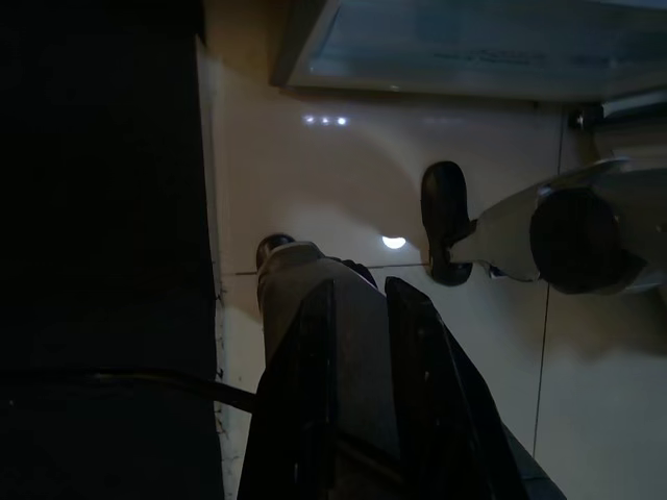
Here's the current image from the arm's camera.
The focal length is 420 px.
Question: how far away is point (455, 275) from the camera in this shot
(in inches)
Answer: 25.1

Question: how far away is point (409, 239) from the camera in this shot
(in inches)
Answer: 25.9

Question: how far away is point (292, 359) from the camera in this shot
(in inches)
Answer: 3.1

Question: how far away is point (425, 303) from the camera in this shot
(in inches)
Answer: 3.6

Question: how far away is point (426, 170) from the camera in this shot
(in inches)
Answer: 25.2

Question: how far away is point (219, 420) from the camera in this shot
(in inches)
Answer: 24.3

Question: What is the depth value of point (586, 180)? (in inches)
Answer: 12.8

